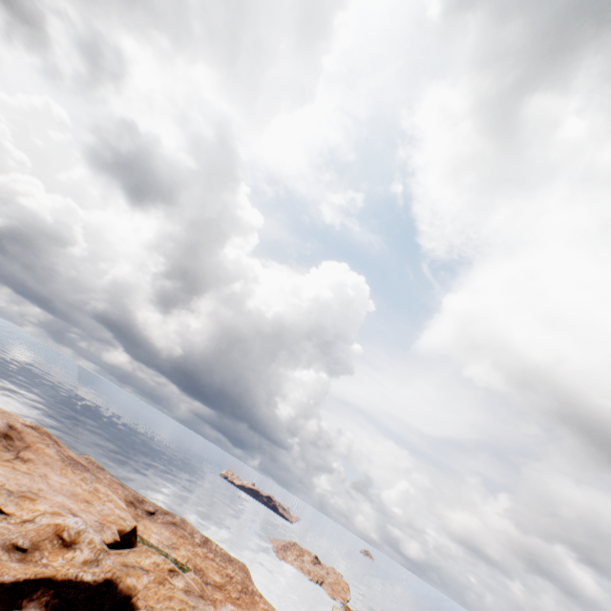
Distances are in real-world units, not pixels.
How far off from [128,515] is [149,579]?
521 inches

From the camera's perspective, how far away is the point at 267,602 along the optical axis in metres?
40.2

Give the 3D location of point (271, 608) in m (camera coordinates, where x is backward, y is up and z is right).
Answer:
(-39.72, -39.41, -4.41)

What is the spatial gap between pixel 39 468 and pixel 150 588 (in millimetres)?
16098

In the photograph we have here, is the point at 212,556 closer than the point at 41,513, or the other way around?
the point at 41,513

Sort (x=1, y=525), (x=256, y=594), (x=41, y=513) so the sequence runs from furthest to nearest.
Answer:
(x=256, y=594), (x=41, y=513), (x=1, y=525)

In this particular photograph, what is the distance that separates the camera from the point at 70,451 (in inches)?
1379

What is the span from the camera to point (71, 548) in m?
19.8

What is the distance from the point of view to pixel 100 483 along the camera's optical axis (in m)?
34.1

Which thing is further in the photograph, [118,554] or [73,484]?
[73,484]

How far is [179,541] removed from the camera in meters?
38.7

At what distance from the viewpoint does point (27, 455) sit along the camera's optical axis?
2794 cm

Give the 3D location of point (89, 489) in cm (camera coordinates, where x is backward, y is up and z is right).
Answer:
(-3077, -1851, -2178)

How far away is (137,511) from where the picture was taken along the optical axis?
38094 millimetres

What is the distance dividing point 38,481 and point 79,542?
29.9 ft

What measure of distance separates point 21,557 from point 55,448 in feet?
58.1

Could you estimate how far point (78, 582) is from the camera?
58.5 feet

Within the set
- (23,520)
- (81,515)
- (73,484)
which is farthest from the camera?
(73,484)

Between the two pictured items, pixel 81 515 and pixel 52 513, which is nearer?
pixel 52 513

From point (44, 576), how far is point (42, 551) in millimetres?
2527

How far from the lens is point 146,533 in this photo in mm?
35469

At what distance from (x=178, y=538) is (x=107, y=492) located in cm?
1249

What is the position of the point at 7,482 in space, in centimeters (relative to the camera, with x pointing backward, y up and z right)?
(-2256, -1308, -2203)
